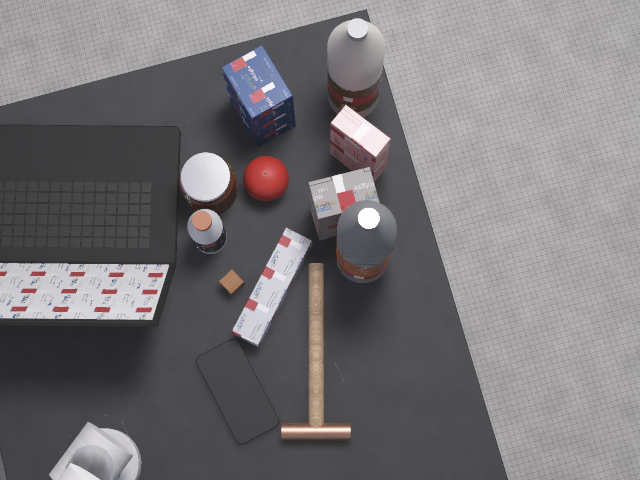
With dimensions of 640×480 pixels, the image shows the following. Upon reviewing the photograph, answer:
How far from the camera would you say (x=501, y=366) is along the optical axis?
8.707 feet

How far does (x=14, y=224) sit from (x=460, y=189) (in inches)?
44.33

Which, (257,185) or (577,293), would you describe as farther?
(577,293)

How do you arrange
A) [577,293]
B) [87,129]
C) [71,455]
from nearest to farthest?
[71,455] → [87,129] → [577,293]

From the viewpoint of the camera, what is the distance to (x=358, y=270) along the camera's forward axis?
1.845 m

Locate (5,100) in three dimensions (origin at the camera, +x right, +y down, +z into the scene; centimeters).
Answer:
(-73.5, -32.6, 277.9)

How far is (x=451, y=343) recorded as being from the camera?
194.5 cm

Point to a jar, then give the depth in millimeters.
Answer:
(208, 182), 1897 millimeters

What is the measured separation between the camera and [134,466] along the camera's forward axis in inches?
73.88

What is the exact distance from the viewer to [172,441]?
75.51 inches

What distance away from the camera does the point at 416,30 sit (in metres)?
2.804

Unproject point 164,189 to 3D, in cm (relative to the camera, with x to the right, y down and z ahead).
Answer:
(-25.9, -8.4, 198.4)

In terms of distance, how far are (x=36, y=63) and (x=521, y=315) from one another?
1268 millimetres

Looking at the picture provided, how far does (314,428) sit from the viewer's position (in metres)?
1.895

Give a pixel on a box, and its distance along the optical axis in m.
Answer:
(272,287), 1.926 m

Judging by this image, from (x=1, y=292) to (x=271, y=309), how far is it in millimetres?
424

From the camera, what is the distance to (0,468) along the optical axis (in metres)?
2.619

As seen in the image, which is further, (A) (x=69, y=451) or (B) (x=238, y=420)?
(B) (x=238, y=420)

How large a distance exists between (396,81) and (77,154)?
1.005 meters
